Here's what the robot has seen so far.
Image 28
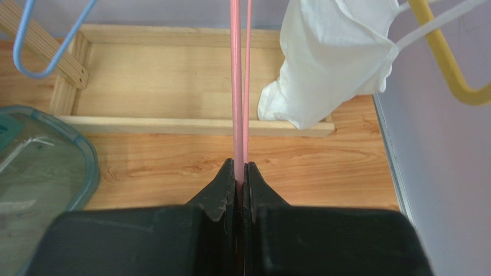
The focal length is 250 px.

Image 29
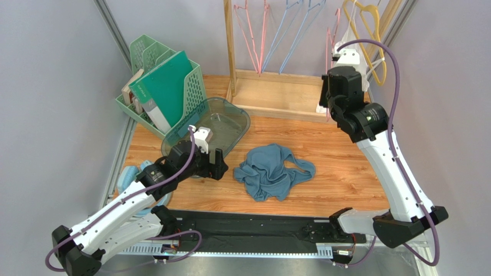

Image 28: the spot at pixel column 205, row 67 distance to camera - 0.579 metres
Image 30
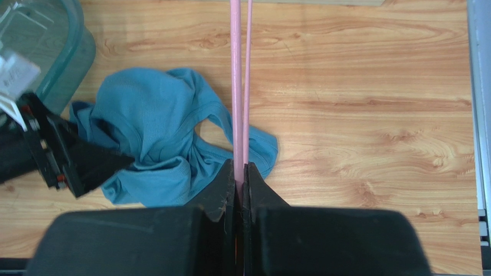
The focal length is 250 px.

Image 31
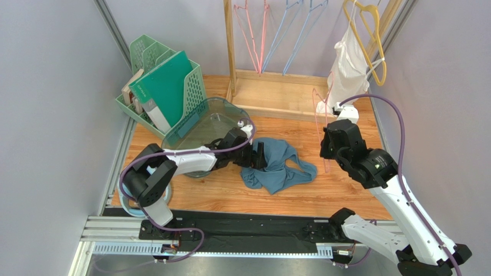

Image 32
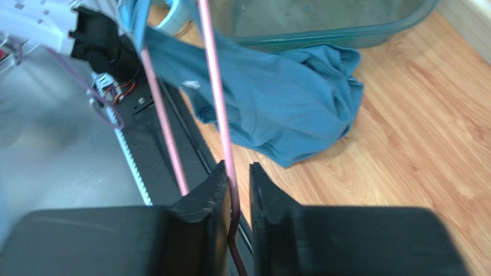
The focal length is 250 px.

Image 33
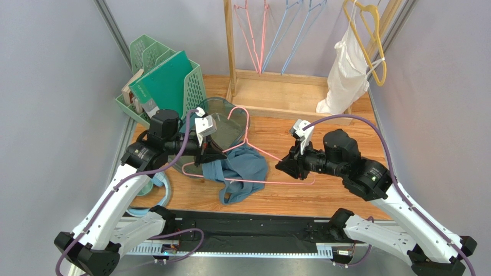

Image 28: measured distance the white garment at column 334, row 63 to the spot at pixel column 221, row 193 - 0.305 metres
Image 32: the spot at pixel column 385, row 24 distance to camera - 0.339 metres
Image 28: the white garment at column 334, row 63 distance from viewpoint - 0.339 metres
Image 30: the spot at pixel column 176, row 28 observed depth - 0.419 metres
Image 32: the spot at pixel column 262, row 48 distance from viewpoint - 0.405 metres
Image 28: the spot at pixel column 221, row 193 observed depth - 0.094 metres
